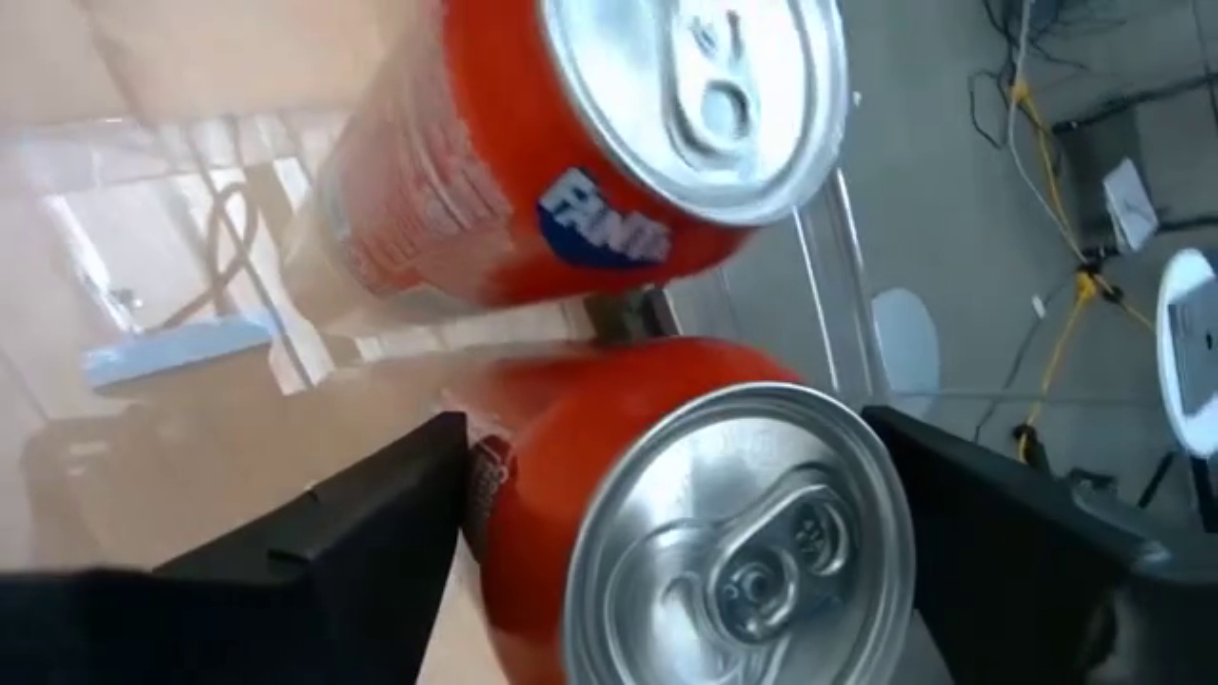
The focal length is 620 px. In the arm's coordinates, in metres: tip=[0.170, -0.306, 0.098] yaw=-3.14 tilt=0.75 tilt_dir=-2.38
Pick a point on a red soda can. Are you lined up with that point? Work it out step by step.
Red soda can: at (691, 533)
Spot straight below the gripper: (665, 442)
Error right in the picture ≈ -0.015 m, ignoring height (the point only appears right of the landing spot because of the viewpoint)
Error up in the picture ≈ -0.010 m
Picture right, in the arm's axes = (cos(yaw), sin(yaw)) = (cos(-3.14), sin(-3.14)) = (-1.000, -0.002)
Picture up, in the arm's axes = (-sin(yaw), cos(yaw)) = (0.002, -1.000)
Move = error right × picture right + error up × picture up = -0.015 × (-1.000, -0.002) + (-0.010) × (0.002, -1.000) = (0.015, 0.010) m
Goal = tip + move = (0.170, -0.306) + (0.015, 0.010) = (0.185, -0.296) m
Length of the move = √(0.015² + 0.010²) = 0.018 m
Lined up (within 0.02 m)? 0.018 < 0.02, so yes
